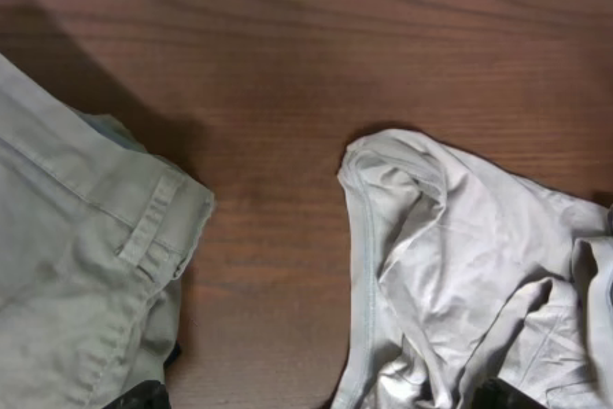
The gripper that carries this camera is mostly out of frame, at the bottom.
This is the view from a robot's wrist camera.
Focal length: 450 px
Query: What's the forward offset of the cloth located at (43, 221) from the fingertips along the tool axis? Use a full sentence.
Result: The axial distance from the jaws to the cloth located at (43, 221) is 12.6 centimetres.
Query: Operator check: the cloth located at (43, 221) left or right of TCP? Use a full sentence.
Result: Compared with the jaws, the cloth located at (43, 221) is off to the left.
